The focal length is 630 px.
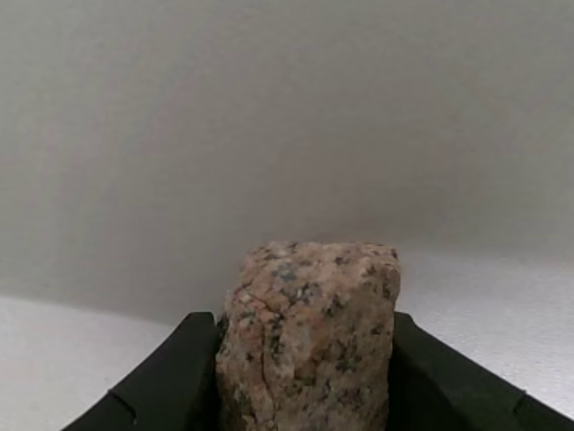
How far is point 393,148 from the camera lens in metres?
0.116

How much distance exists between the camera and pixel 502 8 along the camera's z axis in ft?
0.368

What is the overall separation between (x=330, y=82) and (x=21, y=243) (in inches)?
2.53

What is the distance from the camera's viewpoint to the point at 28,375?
0.398ft

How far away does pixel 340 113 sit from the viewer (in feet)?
0.374

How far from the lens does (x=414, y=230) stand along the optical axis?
120mm

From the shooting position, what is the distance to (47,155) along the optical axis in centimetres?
11.3

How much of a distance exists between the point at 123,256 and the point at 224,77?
0.038 m

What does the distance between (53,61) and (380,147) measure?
0.197ft

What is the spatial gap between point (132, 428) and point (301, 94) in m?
0.068

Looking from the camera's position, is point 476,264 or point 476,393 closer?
point 476,393

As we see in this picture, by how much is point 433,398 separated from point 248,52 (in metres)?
0.065

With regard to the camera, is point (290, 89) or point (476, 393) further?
point (290, 89)

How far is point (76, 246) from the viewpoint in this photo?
117 mm

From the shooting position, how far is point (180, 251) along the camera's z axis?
11.8 centimetres

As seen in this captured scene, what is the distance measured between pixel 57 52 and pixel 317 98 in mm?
47

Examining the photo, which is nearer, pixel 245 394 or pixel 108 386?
pixel 245 394

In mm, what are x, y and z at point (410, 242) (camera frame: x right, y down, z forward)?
(23, 5, 120)

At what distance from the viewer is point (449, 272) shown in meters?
0.122

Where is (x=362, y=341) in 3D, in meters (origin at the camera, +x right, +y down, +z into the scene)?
(0.010, 0.018, 0.088)

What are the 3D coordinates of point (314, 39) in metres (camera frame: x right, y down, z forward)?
(0.005, -0.030, 0.111)
